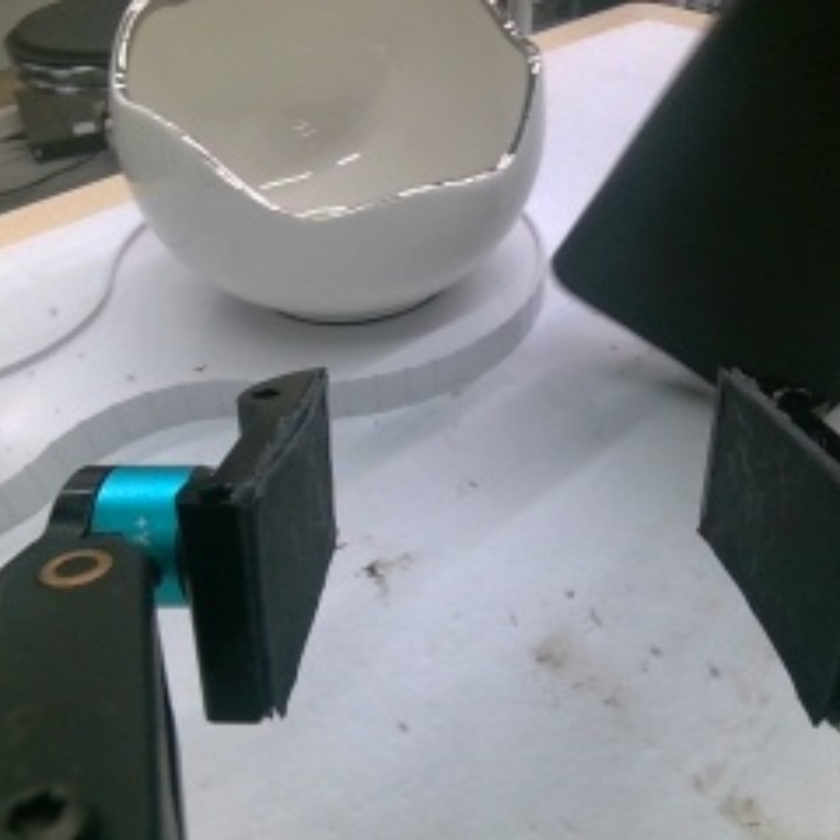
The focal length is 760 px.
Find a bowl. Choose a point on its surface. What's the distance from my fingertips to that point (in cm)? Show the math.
Where the fingertips would meet: at (520, 470), depth ~ 11.4 cm
Bowl: at (327, 124), depth ~ 30.0 cm
Ahead = object depth - fingertip depth = 30.0 - 11.4 = 18.6 cm
Right of the fingertips ~ -6.0 cm
Down from the fingertips ~ -12.4 cm
Straight-line distance = sqrt(ahead**2 + right**2 + down**2) = sqrt(18.6**2 + (-6.0)**2 + (-12.4)**2) = 23.1 cm
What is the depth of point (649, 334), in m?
0.240
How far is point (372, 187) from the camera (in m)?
0.303
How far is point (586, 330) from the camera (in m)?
0.284
